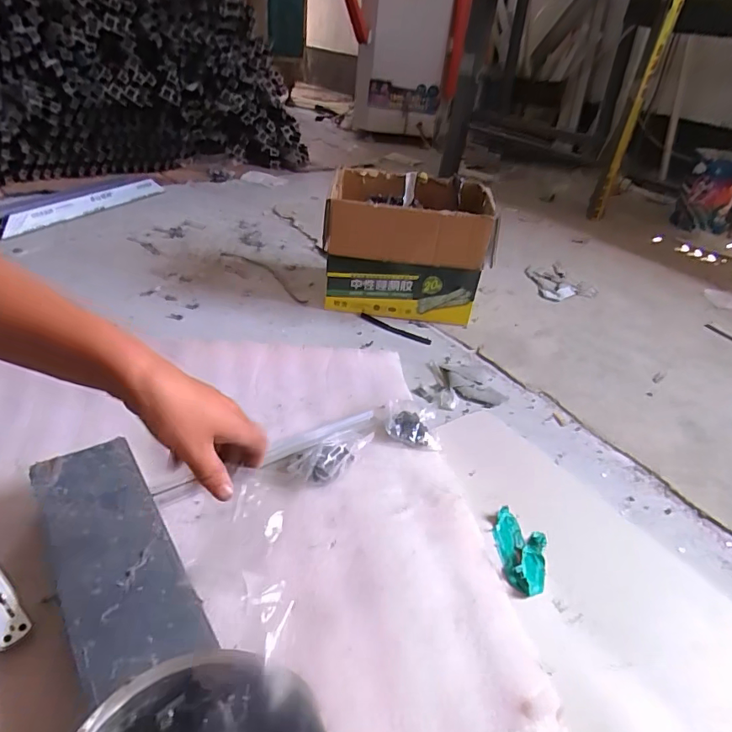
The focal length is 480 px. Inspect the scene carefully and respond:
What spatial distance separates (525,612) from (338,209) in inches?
27.90

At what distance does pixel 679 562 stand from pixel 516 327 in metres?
0.57

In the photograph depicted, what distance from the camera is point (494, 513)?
63.5cm

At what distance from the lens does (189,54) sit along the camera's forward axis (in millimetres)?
1530

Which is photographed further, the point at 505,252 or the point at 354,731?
the point at 505,252

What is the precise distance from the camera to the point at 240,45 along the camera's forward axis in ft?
5.36

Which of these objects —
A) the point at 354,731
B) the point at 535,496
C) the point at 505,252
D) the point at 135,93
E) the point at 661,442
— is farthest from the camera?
the point at 135,93

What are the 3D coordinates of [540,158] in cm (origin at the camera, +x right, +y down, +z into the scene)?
(75.9, -90.3, 211.1)

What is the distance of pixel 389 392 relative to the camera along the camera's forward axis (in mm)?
809

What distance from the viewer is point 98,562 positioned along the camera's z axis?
455 mm

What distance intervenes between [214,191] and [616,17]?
6.376ft

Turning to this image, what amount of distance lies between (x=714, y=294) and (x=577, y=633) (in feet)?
3.97

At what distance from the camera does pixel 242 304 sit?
3.360 feet

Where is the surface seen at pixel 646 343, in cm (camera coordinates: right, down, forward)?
(60.9, -4.9, 105.4)

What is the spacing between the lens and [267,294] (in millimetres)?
1065

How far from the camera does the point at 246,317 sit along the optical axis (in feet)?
3.23

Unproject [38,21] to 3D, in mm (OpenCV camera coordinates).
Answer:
(-895, -941, 1322)

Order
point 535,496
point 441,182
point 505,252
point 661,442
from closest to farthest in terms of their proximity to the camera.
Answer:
1. point 535,496
2. point 661,442
3. point 441,182
4. point 505,252

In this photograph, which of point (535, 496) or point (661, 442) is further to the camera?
point (661, 442)

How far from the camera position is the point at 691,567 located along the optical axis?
2.006 feet

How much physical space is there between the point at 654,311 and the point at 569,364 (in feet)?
1.30

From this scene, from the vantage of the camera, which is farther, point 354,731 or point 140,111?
point 140,111

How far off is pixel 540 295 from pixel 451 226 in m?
0.43
